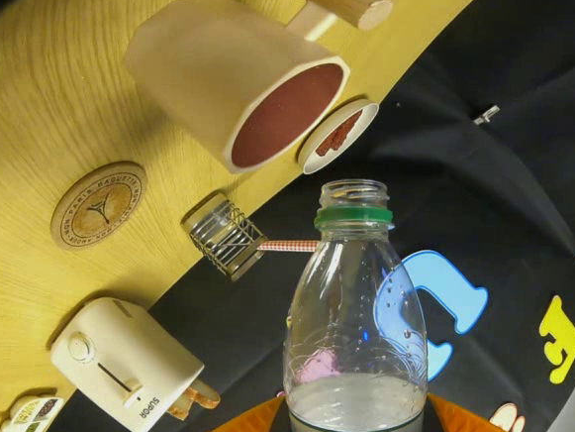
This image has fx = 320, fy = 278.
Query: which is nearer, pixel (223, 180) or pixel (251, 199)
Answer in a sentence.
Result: Of pixel (223, 180) and pixel (251, 199), the camera is closer to pixel (223, 180).
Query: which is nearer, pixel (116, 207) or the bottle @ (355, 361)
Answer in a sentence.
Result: Of pixel (116, 207) and the bottle @ (355, 361), the camera is closer to the bottle @ (355, 361).
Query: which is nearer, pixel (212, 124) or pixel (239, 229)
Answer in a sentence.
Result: Of pixel (212, 124) and pixel (239, 229), the camera is closer to pixel (212, 124).
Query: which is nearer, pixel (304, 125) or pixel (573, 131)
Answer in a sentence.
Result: Of pixel (304, 125) and pixel (573, 131), the camera is closer to pixel (304, 125).
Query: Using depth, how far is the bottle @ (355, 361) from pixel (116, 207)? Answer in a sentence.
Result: From the bottle @ (355, 361) to pixel (116, 207) it is 0.261 metres.
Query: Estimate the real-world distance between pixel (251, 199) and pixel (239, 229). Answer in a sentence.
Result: In the real scene, pixel (251, 199) and pixel (239, 229) are separated by 0.144 metres, point to point.
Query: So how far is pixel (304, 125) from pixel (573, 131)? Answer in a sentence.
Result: The distance from pixel (304, 125) to pixel (573, 131) is 1.127 metres.
